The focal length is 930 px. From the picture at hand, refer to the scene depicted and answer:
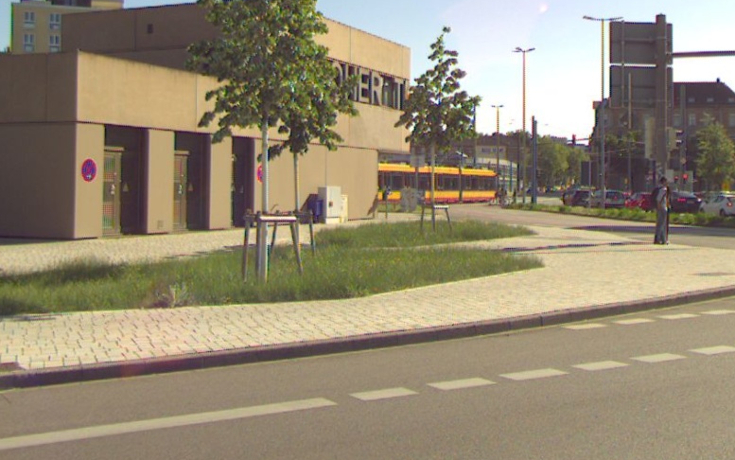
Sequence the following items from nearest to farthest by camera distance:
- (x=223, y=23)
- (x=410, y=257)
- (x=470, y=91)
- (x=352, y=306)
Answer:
(x=352, y=306)
(x=223, y=23)
(x=410, y=257)
(x=470, y=91)

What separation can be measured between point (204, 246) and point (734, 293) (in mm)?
11302

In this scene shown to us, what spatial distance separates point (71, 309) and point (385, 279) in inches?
181

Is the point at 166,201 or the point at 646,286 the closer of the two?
the point at 646,286

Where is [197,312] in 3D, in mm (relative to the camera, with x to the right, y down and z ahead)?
(-1852, 854, 10203)

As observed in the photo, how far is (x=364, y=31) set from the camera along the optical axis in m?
38.6

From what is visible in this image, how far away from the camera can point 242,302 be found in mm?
10970

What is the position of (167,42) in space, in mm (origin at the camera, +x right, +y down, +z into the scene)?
(-7121, -6414, 32723)

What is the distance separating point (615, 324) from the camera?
9.82m

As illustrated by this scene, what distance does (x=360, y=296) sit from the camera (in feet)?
37.8

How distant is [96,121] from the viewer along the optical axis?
23.8 meters

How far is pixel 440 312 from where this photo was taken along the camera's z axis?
9837 millimetres

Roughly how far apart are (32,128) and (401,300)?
612 inches

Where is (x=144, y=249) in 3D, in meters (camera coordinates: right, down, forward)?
(-4.99, 0.41, 20.90)

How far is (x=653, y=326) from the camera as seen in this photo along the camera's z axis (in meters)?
9.47

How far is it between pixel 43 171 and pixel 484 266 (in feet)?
41.5

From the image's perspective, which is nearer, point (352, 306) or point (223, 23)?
point (352, 306)

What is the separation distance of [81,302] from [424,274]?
5.21 meters

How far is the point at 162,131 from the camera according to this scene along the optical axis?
26.4 m

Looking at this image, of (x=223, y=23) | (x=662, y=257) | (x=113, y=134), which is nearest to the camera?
(x=223, y=23)

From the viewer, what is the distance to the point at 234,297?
38.0 ft

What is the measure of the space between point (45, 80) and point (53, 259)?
7436 millimetres

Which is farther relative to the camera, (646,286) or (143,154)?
(143,154)
